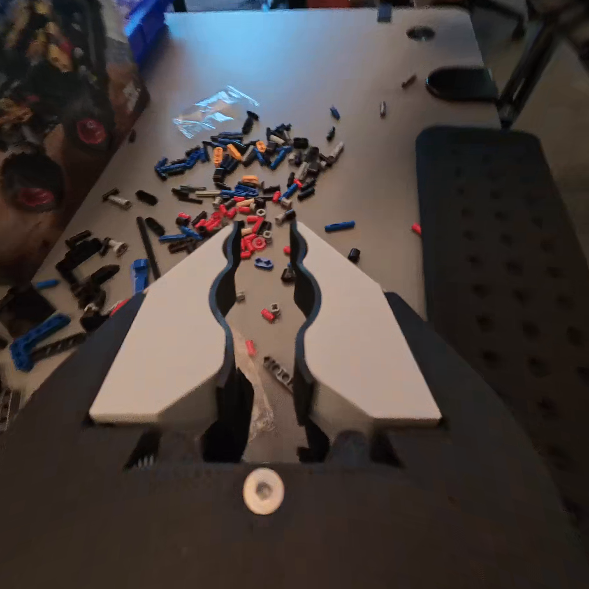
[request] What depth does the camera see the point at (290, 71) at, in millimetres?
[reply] From the lens, the point at (290, 71) is about 381 millimetres away.
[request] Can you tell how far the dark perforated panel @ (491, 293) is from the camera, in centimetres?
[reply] Seen from the camera, the dark perforated panel @ (491, 293) lies at a depth of 22.2 centimetres.
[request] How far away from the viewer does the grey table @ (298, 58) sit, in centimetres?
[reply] The grey table @ (298, 58) sits 39.4 centimetres from the camera.
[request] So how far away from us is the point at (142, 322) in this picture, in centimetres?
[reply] The distance from the camera to the point at (142, 322) is 8.2 centimetres.
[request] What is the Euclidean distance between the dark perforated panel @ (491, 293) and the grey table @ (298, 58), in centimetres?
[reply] Measured in 3D, the distance from the dark perforated panel @ (491, 293) to the grey table @ (298, 58) is 36.5 centimetres.
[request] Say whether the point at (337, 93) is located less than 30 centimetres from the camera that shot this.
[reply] No.
